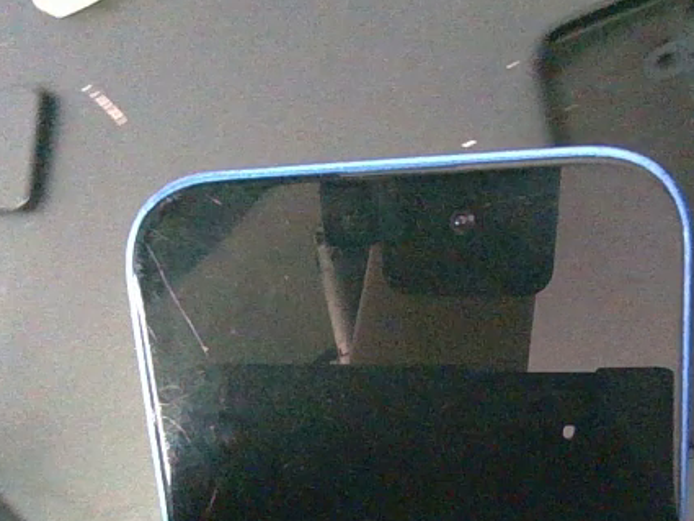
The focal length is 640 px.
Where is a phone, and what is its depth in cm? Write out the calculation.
Pixel: (412, 365)
Edges: (154, 446), (686, 436)
Size in the image = √((686 - 154)² + (446 - 436)²) = 532 px
True size ≈ 7.1 cm
Distance = focal length · true size / size in the image = 640 · 7.1 / 532 = 8.5 cm
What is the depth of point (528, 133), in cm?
23.0
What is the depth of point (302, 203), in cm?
8.2
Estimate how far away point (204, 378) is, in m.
0.087
